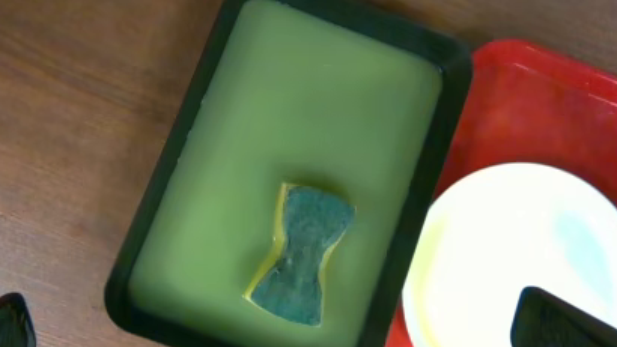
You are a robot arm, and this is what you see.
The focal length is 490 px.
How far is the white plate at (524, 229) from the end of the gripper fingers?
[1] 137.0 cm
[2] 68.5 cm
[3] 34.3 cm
3
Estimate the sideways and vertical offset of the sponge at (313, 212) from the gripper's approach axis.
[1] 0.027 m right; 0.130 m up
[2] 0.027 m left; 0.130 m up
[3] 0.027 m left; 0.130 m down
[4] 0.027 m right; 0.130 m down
4
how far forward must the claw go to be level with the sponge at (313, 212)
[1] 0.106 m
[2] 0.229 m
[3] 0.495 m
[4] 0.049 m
2
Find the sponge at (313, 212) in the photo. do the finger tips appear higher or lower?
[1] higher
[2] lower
2
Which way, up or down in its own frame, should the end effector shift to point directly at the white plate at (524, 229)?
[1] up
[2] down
2
